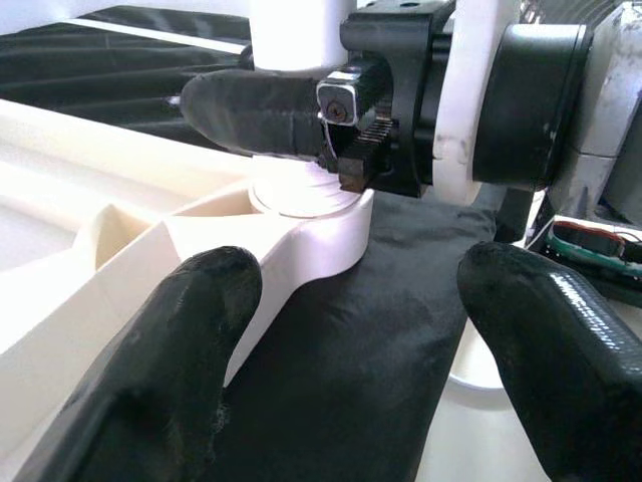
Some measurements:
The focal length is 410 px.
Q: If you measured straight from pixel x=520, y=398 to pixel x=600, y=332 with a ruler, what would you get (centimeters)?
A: Estimated: 2.0 centimeters.
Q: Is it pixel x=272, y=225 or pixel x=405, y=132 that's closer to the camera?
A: I'd say pixel x=405, y=132.
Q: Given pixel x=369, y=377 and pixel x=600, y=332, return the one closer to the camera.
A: That's pixel x=600, y=332.
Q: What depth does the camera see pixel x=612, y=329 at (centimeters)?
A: Pixel x=612, y=329 sits about 6.1 centimeters away.
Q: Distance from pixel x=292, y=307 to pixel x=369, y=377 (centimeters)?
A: Looks like 5.8 centimeters.
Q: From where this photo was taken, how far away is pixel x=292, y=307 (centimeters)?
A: Approximately 22.2 centimeters.
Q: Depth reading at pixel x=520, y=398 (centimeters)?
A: The depth is 7.3 centimeters.
